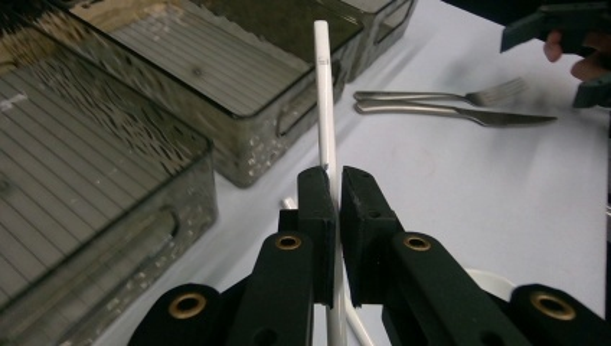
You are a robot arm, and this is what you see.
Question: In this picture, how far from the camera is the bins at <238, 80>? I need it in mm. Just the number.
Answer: 312

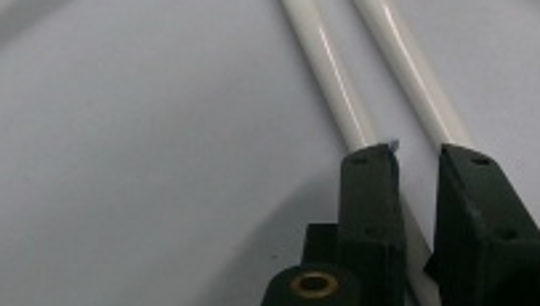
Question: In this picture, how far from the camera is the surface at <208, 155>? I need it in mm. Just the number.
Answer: 124

